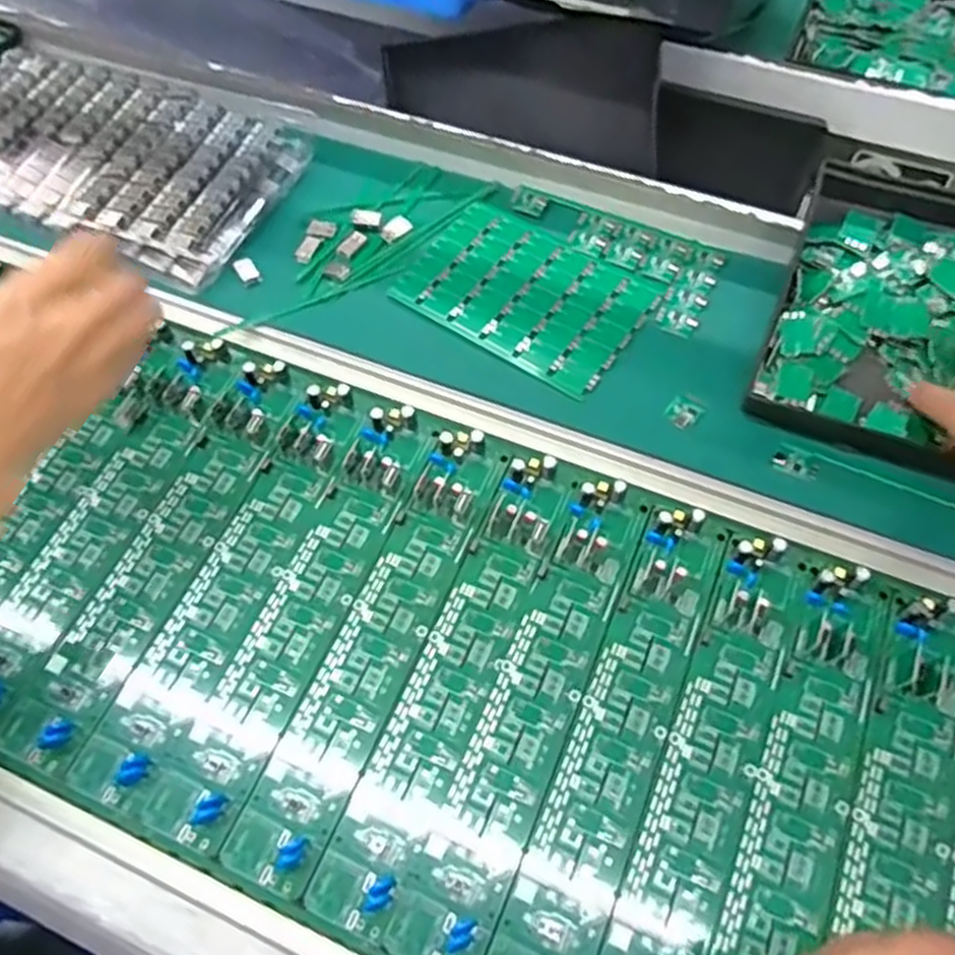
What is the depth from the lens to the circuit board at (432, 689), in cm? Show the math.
Edge pixels: (554, 477), (339, 929)
Actual size across the view ≈ 27.8 cm
Size in the image = sqrt((554 - 339)^2 + (929 - 477)^2) = 501 px
Focal length ≈ 790 px
Depth = focal length * actual size / size in the image = 790 * 27.8 / 501 = 43.8 cm
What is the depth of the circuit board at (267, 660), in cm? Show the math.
Edge pixels: (348, 479), (155, 841)
Actual size across the view ≈ 23.9 cm
Size in the image = sqrt((348 - 155)^2 + (841 - 479)^2) = 410 px
Depth = focal length * actual size / size in the image = 790 * 23.9 / 410 = 46.1 cm
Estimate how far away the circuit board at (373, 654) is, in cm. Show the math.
Edge pixels: (468, 458), (254, 886)
Actual size across the view ≈ 27.2 cm
Size in the image = sqrt((468 - 254)^2 + (886 - 458)^2) = 479 px
Depth = focal length * actual size / size in the image = 790 * 27.2 / 479 = 44.9 cm
